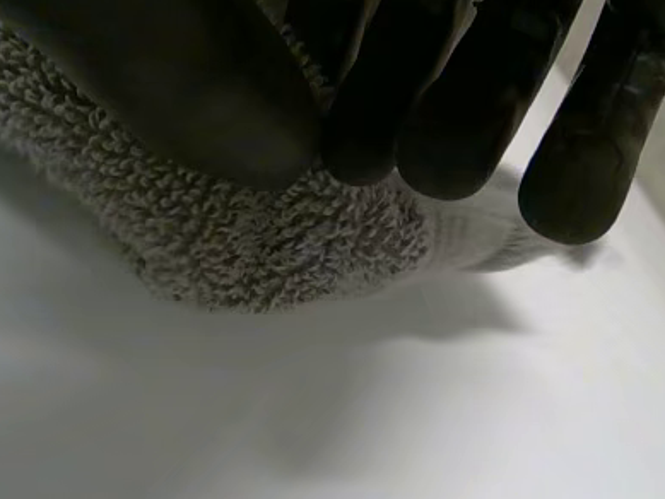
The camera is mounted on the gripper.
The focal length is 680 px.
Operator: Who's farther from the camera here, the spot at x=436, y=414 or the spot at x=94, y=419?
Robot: The spot at x=436, y=414
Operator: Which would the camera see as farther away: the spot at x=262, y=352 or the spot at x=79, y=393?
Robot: The spot at x=262, y=352
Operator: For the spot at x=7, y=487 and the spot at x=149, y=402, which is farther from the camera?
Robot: The spot at x=149, y=402
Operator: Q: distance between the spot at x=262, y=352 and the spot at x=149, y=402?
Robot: About 35 mm
